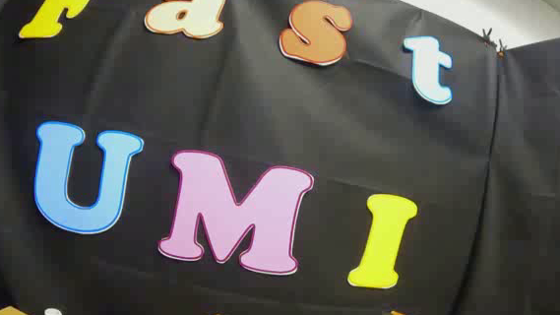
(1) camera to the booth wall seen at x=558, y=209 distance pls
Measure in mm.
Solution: Approximately 683 mm
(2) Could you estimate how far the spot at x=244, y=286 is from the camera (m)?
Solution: Approximately 0.767 m
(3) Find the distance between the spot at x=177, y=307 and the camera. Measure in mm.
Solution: Approximately 731 mm
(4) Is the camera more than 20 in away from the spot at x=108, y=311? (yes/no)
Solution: Yes
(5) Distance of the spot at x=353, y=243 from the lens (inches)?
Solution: Approximately 32.6 in
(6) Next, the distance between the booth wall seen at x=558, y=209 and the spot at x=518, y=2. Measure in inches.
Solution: Approximately 53.9 in
